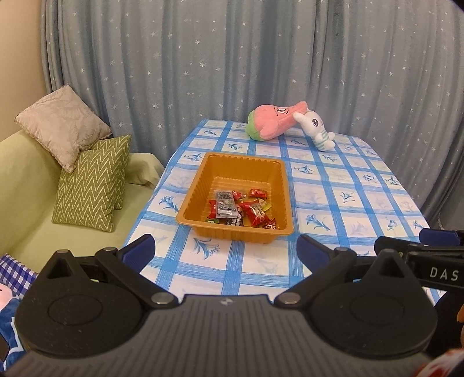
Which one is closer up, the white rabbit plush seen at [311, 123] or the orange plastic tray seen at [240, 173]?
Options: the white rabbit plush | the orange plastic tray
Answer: the orange plastic tray
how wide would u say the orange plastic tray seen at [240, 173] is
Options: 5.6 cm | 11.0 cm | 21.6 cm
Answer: 21.6 cm
